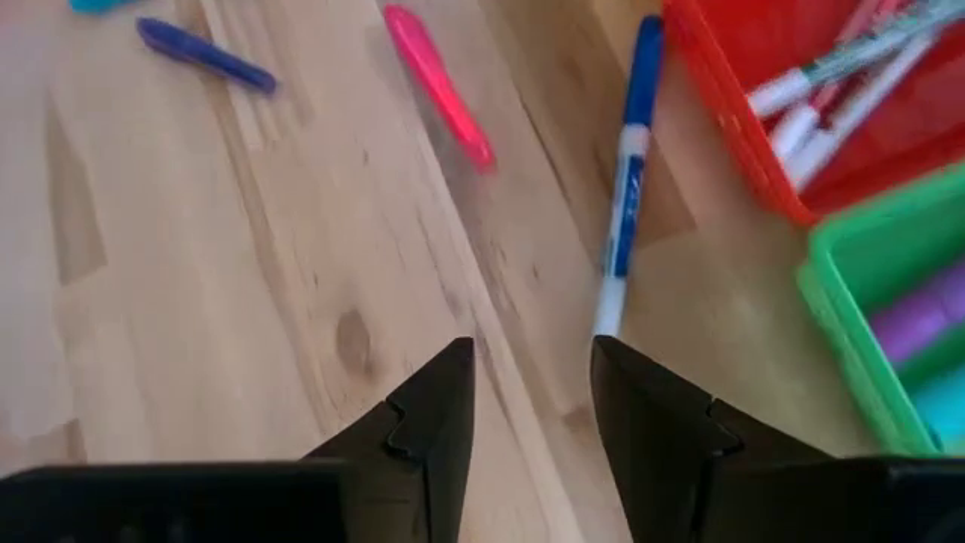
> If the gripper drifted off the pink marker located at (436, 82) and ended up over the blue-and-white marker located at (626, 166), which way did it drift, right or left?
right
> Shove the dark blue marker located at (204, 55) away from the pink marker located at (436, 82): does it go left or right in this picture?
left
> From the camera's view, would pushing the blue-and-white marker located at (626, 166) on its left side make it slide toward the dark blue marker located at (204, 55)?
no
